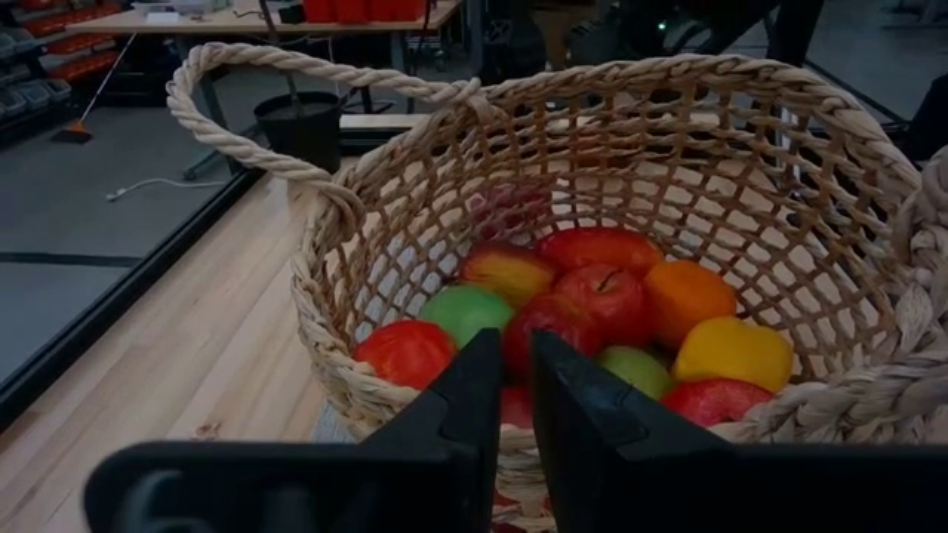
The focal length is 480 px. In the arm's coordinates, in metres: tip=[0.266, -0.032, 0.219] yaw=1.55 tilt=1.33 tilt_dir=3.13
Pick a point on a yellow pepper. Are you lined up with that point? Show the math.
Yellow pepper: at (735, 350)
Spot straight below the gripper: below the picture
Error right in the picture ≈ 0.147 m
Error up in the picture ≈ 0.142 m
Picture right, in the arm's axes = (cos(yaw), sin(yaw)) = (cos(1.55), sin(1.55)) = (0.021, 1.000)
Picture up, in the arm's axes = (-sin(yaw), cos(yaw)) = (-1.000, 0.021)
Move = error right · picture right + error up · picture up = 0.147 · (0.021, 1.000) + 0.142 · (-1.000, 0.021) = (-0.139, 0.150) m
New position = tip + move = (0.266, -0.032) + (-0.139, 0.150) = (0.127, 0.118) m
Distance to move = √((-0.139)² + 0.150²) = 0.205 m
Lined up (within 0.02 m)? 0.205 ≥ 0.02, so no
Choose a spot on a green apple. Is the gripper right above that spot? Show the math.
Green apple: at (465, 310)
Spot straight below the gripper: below the picture
Error right in the picture ≈ -0.023 m
Error up in the picture ≈ 0.178 m
Picture right, in the arm's axes = (cos(yaw), sin(yaw)) = (cos(1.55), sin(1.55)) = (0.021, 1.000)
Picture up, in the arm's axes = (-sin(yaw), cos(yaw)) = (-1.000, 0.021)
Move = error right · picture right + error up · picture up = -0.023 · (0.021, 1.000) + 0.178 · (-1.000, 0.021) = (-0.178, -0.019) m
New position = tip + move = (0.266, -0.032) + (-0.178, -0.019) = (0.088, -0.051) m
Distance to move = √((-0.178)² + (-0.019)²) = 0.179 m
Lined up (within 0.02 m)? 0.179 ≥ 0.02, so no
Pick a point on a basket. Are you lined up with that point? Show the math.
Basket: at (673, 157)
Spot straight below the gripper: below the picture
Error right in the picture ≈ 0.123 m
Error up in the picture ≈ 0.240 m
Picture right, in the arm's axes = (cos(yaw), sin(yaw)) = (cos(1.55), sin(1.55)) = (0.021, 1.000)
Picture up, in the arm's axes = (-sin(yaw), cos(yaw)) = (-1.000, 0.021)
Move = error right · picture right + error up · picture up = 0.123 · (0.021, 1.000) + 0.240 · (-1.000, 0.021) = (-0.237, 0.128) m
New position = tip + move = (0.266, -0.032) + (-0.237, 0.128) = (0.029, 0.096) m
Distance to move = √((-0.237)² + 0.128²) = 0.269 m
Lined up (within 0.02 m)? 0.269 ≥ 0.02, so no
